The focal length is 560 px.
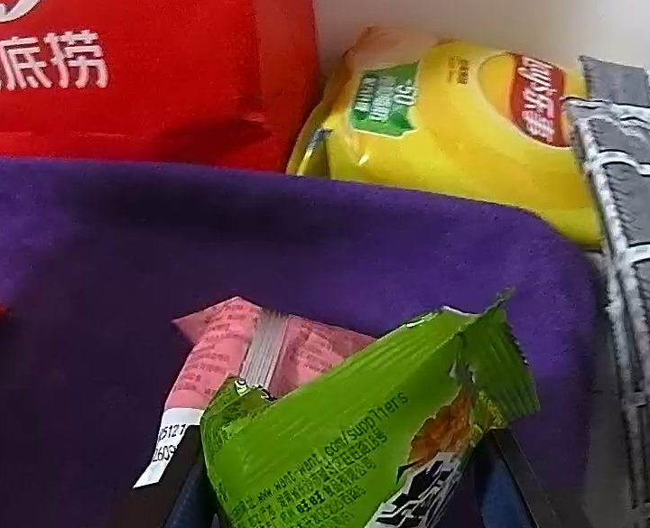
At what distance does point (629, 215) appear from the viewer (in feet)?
0.55

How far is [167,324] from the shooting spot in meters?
0.21

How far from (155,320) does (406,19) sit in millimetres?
205

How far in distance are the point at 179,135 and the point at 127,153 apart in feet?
0.10

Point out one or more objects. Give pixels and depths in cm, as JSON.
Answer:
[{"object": "pink wrapped snack", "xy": [249, 352], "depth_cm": 15.5}, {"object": "green snack packet", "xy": [348, 487], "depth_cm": 8.2}]

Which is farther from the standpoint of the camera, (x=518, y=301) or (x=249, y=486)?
(x=518, y=301)

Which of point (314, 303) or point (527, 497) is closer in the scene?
point (527, 497)

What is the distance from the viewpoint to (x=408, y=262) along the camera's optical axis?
0.21m

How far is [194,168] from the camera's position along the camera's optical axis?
9.04 inches

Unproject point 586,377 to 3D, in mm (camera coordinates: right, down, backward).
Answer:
(85, 36, -165)

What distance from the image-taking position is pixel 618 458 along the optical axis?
16.8 centimetres

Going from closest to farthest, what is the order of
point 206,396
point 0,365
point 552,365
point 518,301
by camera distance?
1. point 206,396
2. point 552,365
3. point 518,301
4. point 0,365

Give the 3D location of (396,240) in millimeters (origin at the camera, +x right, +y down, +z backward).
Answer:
(28, -9, -215)

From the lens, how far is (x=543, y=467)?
142 millimetres

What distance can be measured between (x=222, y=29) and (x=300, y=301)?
10.7cm

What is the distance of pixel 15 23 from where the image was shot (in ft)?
0.63

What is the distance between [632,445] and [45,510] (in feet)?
0.69

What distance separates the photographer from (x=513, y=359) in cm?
9.4
